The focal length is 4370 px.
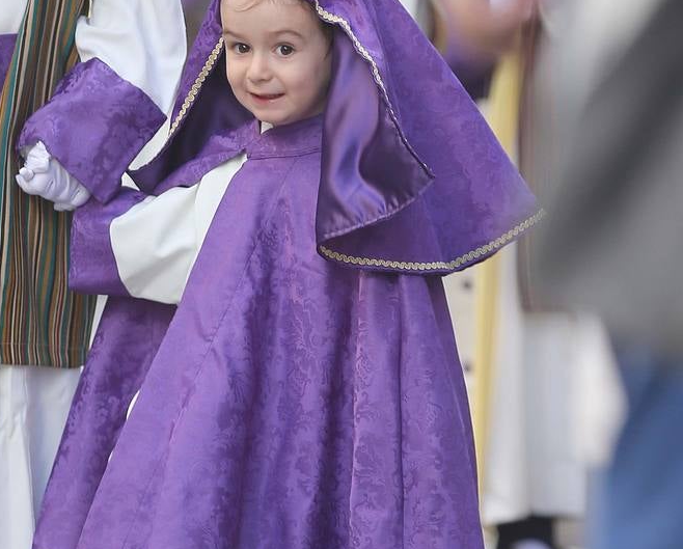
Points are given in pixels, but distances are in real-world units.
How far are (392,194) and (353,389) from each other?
0.35 m

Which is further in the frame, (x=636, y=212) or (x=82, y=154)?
(x=82, y=154)

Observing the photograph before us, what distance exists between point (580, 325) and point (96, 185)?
5.16 metres

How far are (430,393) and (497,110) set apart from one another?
609cm

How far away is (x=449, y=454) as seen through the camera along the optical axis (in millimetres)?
7689

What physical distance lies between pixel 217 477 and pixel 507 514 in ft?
20.5

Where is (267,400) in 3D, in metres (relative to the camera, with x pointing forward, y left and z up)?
(7.80, 0.13, -0.22)

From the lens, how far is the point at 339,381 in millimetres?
7861

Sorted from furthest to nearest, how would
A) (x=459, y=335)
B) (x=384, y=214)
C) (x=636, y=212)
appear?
(x=459, y=335) → (x=384, y=214) → (x=636, y=212)

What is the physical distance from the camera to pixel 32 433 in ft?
28.3

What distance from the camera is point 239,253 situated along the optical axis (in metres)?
7.89

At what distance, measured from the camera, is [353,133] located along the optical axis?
7791mm

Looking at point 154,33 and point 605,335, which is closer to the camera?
point 605,335

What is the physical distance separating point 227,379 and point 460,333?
629cm

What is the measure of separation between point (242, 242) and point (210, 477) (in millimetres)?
530

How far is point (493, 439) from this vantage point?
13905mm

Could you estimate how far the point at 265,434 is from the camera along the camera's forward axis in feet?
25.5

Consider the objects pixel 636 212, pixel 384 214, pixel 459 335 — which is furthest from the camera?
pixel 459 335

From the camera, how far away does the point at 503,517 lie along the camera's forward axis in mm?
13721

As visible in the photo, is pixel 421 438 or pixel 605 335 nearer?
pixel 605 335

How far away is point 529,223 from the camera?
8.20 metres

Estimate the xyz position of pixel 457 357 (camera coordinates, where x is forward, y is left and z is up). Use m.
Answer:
(8.05, -0.21, -0.15)

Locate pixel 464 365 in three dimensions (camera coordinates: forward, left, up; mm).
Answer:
(13947, -392, -291)
